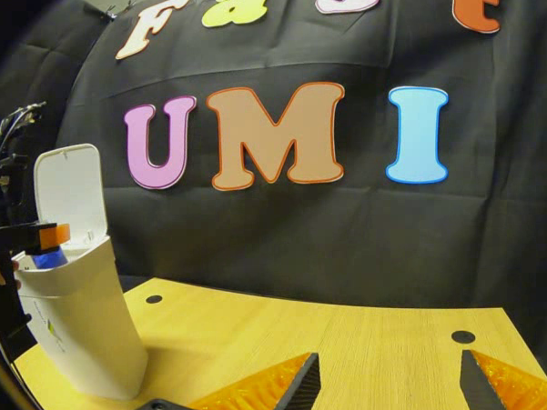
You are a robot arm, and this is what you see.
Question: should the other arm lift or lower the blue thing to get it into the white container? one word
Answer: Lower

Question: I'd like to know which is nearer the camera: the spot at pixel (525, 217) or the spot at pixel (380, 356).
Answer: The spot at pixel (380, 356)

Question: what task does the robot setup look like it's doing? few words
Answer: Putting a blue item in the bin

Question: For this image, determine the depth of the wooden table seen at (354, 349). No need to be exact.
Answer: 495 millimeters

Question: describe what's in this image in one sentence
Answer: A wrist-camera view of a light wood table with a tall white bin, its lid open, on the left where another gripper is holding something blue, and colorful letters on a black backdrop behind.

